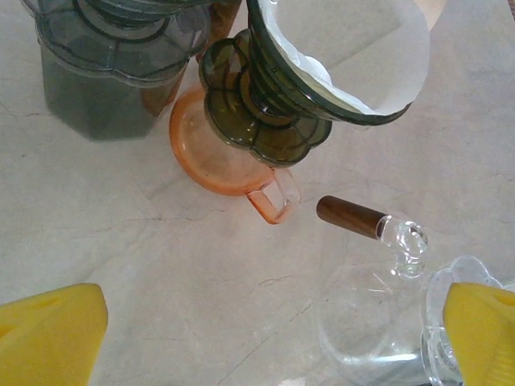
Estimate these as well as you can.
### Suppose a depth sensor's output is colored so far things are bright and near things are dark. Which of the darker dripper seen at <111, 31> or the orange cup seen at <213, 160> shows up darker?
the darker dripper

### If the photo is flipped horizontally, on which side of the orange cup seen at <213, 160> would the dark jar seen at <93, 82> appear: left or right?
right

### If I push the dark jar seen at <93, 82> from its left side, will it move toward the centre or away from the centre of the photo?
toward the centre

### Suppose a person claims the orange cup seen at <213, 160> is closer to the lens than the smoke-grey dripper seen at <121, 47>. Is that person wrong or right?
wrong

### Which sits closer to the frame's left border: the orange cup seen at <213, 160> or the smoke-grey dripper seen at <121, 47>?
the smoke-grey dripper

